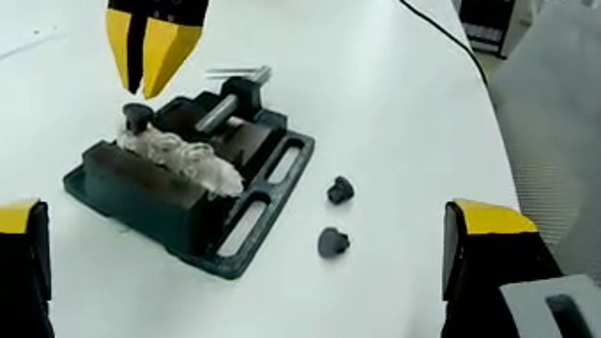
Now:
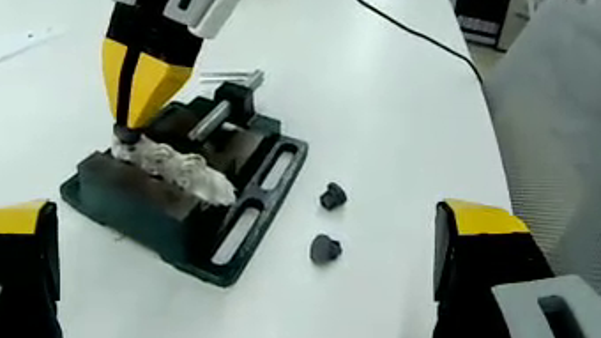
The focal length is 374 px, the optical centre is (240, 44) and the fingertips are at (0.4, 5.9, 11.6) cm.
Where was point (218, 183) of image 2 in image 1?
[225, 173]
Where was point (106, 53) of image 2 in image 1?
[110, 23]
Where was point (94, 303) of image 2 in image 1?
[96, 296]
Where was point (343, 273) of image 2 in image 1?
[351, 267]
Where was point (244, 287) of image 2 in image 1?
[251, 280]
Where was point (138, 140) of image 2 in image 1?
[145, 128]
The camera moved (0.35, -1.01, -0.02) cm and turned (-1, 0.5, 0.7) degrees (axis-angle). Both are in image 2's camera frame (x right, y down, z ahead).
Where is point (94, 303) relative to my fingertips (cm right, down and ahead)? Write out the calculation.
Match in image 1: (96, 296)
Lens distortion: too large to triangulate
Depth by eye ≈ 15.7 cm
Right of the camera ≈ -8.0 cm
Down from the camera ≈ 14.2 cm
From the fingertips = (right, down, depth) − fingertips = (-8.0, 14.2, 15.7) − (0.4, 5.9, 11.6) = (-8.4, 8.3, 4.1) cm
Between the fingers? no
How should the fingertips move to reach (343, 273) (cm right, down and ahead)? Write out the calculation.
Match in image 1: (351, 267)
Lens distortion: too large to triangulate
Depth by eye ≈ 19.0 cm
Right of the camera ≈ 6.3 cm
Down from the camera ≈ 13.9 cm
From the fingertips = (right, down, depth) − fingertips = (6.3, 13.9, 19.0) − (0.4, 5.9, 11.6) = (5.9, 8.0, 7.4) cm
Between the fingers? no
